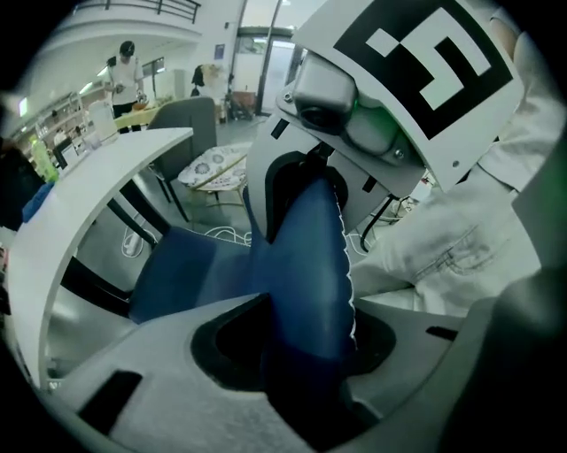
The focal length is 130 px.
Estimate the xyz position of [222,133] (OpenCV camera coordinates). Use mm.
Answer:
(-1285, -1844, 2160)

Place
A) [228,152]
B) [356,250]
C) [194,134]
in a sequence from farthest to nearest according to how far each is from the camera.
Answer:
[356,250] > [228,152] > [194,134]

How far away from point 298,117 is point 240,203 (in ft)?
3.713

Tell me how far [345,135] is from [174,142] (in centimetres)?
39.5

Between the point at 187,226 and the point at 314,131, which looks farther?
the point at 187,226

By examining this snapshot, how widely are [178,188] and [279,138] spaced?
150.0 centimetres

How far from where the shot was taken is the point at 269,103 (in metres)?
3.112

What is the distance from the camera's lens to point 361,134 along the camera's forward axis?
4.18 inches

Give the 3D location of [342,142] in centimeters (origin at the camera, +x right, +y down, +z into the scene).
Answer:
(5.0, -7.9, 10.9)

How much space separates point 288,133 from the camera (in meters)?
0.111

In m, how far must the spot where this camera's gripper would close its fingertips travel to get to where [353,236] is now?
1.244

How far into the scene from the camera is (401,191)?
0.110 m

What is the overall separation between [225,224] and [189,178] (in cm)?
50.4

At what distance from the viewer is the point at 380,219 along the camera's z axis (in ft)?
4.718

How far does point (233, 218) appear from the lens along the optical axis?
40.90 inches

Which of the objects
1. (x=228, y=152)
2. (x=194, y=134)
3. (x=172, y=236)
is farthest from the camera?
(x=228, y=152)

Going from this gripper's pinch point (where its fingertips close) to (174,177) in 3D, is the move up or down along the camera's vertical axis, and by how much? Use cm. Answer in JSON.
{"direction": "up", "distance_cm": 33.0}

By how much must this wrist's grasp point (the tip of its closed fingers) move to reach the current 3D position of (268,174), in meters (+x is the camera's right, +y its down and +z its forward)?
(-0.027, -0.104, 0.014)

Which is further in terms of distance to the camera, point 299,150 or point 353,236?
point 353,236

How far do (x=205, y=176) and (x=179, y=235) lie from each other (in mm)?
315

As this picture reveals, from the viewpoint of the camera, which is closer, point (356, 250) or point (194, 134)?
point (194, 134)

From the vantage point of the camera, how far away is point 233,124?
2.576 metres

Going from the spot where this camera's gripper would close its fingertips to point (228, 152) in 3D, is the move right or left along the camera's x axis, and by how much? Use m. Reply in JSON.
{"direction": "left", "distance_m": 0.373}

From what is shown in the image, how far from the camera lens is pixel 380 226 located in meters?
1.371

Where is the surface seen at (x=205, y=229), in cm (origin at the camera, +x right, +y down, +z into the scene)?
(-62.6, 1.9, 92.5)

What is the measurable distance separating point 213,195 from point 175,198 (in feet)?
1.370

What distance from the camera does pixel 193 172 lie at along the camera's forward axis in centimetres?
57.9
